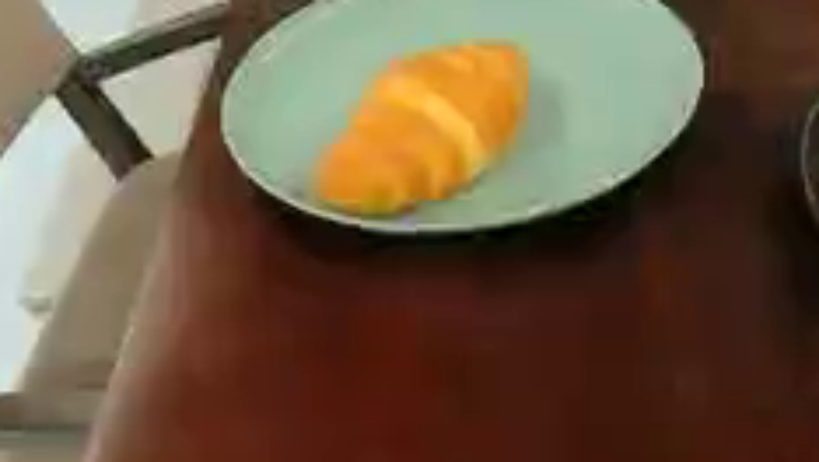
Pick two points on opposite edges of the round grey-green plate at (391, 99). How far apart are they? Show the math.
Actual span ≈ 25.4 cm
Endpoints: (222, 99), (698, 99)
Apparent span = 698 − 222 = 476 px
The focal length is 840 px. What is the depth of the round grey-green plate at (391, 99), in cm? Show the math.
Depth = focal length × actual span ÷ apparent span = 840 × 25.4 ÷ 476 = 44.8 cm
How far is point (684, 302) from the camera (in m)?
0.353
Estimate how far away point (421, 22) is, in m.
0.512
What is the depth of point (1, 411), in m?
0.549
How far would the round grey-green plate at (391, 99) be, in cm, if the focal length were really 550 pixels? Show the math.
Depth = focal length × actual span ÷ apparent span = 550 × 25.4 ÷ 476 = 29.3 cm
